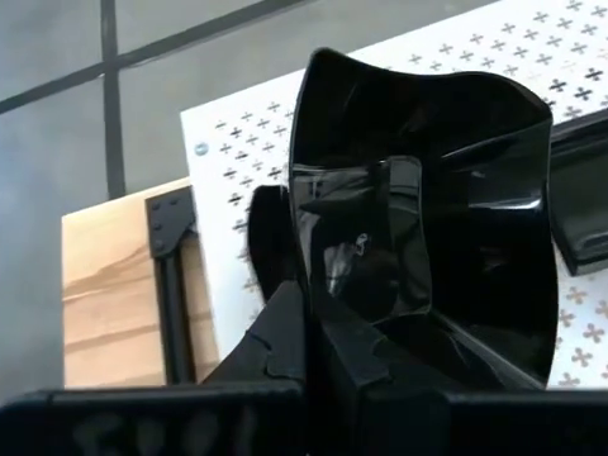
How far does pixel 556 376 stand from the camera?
17.1cm

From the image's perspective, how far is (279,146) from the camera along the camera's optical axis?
0.224 m

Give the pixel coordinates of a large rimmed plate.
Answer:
[431, 214]

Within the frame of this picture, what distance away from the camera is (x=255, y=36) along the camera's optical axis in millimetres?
1493

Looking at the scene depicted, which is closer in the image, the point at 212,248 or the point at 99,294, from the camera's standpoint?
the point at 212,248

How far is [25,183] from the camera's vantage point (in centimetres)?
150.0

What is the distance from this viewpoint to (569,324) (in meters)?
0.176

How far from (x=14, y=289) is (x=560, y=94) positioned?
5.427 feet

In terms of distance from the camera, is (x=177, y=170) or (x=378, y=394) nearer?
(x=378, y=394)

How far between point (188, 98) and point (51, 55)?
763 mm

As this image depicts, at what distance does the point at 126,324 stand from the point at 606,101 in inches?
15.01

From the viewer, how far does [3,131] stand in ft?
5.288

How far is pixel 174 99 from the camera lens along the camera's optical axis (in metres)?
1.478

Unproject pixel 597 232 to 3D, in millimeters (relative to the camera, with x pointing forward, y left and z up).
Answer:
(172, -116, -2)

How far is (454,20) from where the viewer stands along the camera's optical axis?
0.744ft

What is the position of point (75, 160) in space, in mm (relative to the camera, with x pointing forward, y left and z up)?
(1484, 868, 257)

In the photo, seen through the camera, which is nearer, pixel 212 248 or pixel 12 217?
pixel 212 248

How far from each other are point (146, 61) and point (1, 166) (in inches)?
28.55
